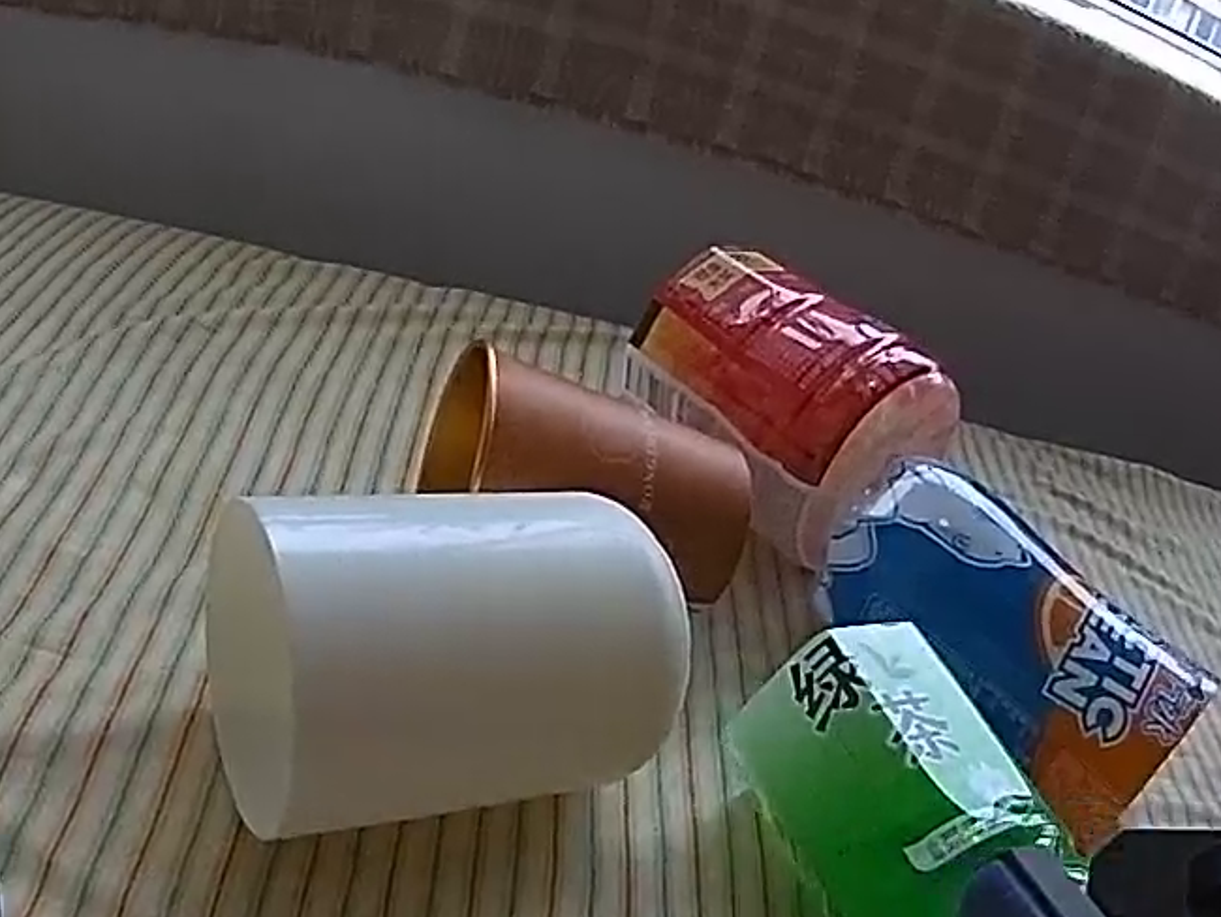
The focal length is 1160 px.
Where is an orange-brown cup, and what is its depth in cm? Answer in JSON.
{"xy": [510, 429], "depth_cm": 29.6}
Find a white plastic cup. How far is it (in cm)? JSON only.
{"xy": [404, 658], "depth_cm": 22.0}
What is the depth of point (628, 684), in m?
0.245
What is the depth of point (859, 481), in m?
0.346
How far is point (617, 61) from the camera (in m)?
0.534
